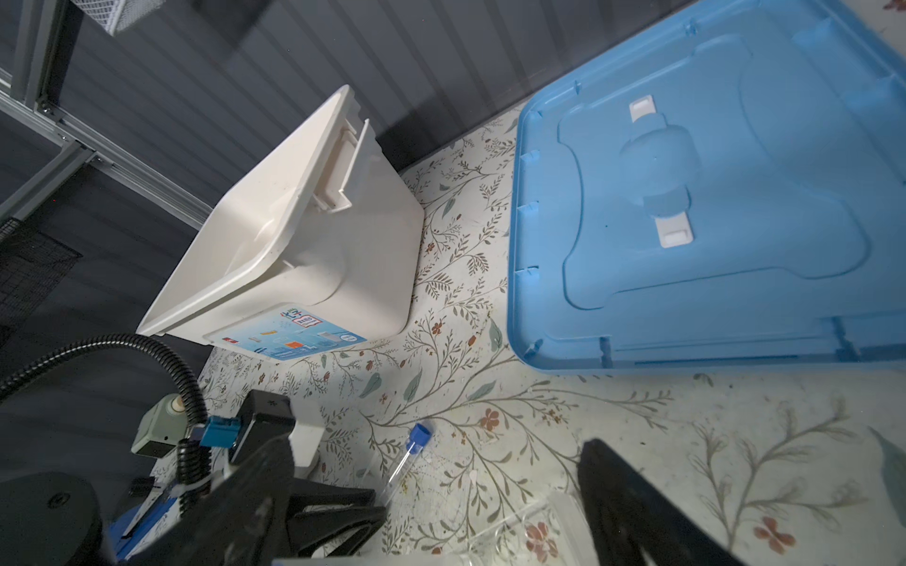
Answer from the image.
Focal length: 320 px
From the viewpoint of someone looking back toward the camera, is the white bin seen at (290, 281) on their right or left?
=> right
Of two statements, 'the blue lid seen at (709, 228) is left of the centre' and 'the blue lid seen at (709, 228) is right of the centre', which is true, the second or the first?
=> the second
